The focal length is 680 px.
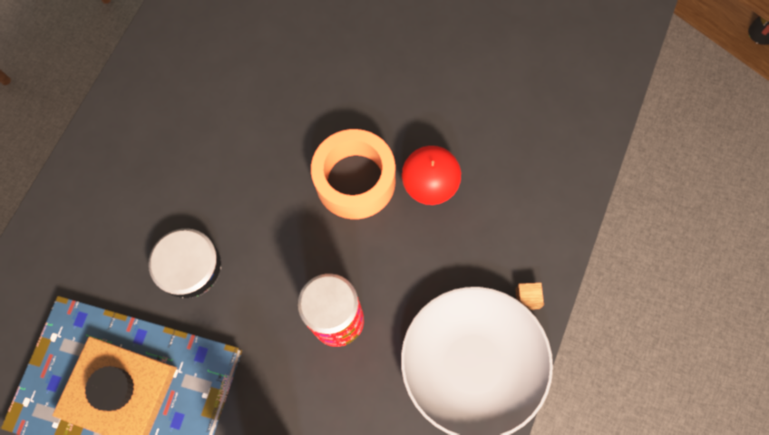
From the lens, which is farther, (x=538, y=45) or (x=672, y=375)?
(x=672, y=375)

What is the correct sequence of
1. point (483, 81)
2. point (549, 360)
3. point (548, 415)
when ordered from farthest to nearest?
point (548, 415)
point (483, 81)
point (549, 360)

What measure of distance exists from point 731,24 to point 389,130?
150.2 centimetres

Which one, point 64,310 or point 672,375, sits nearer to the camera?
point 64,310

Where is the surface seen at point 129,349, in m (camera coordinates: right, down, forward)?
(-0.313, 0.162, 0.834)

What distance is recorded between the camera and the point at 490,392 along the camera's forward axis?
823 mm

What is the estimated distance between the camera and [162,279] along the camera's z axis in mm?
845

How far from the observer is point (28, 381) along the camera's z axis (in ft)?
2.708

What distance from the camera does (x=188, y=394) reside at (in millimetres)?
816

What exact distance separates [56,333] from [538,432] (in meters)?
1.192

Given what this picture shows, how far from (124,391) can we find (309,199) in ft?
1.069

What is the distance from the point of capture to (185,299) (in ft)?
2.863

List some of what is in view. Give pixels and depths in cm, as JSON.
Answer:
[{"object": "cap", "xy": [109, 389], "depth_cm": 77.8}]

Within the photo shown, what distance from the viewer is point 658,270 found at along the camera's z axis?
1.772 metres

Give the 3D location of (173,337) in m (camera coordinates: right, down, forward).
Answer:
(-0.260, 0.148, 0.837)

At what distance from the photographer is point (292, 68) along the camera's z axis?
3.187 feet

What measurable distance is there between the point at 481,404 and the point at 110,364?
445 mm

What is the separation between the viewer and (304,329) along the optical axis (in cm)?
85.7
